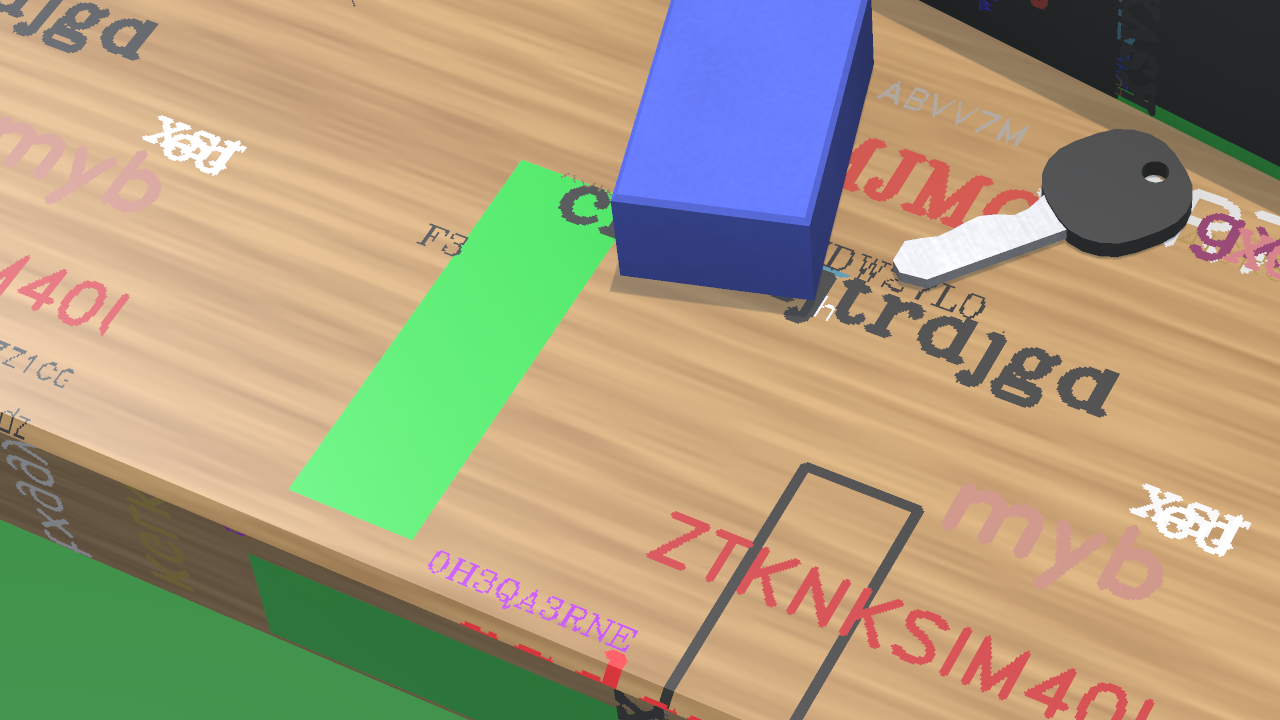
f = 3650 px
> If you stretched a string from pixel (765, 462) straight to pixel (1078, 362), how long would it be?
approx 4.7 cm
> What's the as-the-crow-flies distance from the block located at (743, 143) to pixel (690, 50)?
About 2.0 cm apart.
> Between the key located at (1071, 208) and pixel (1175, 663), how far is it?
approx 7.7 cm
> Guess how far the block located at (743, 143) is from the lens.
About 51.8 cm from the camera.
> distance from camera to pixel (1078, 362)?
Roughly 51.3 cm.
> Could you check if the key located at (1071, 208) is closer to the camera than 83 cm? True or false?
True.
> Give me the direct distance from pixel (1253, 159) to pixel (656, 109).
That's roughly 8.7 cm.
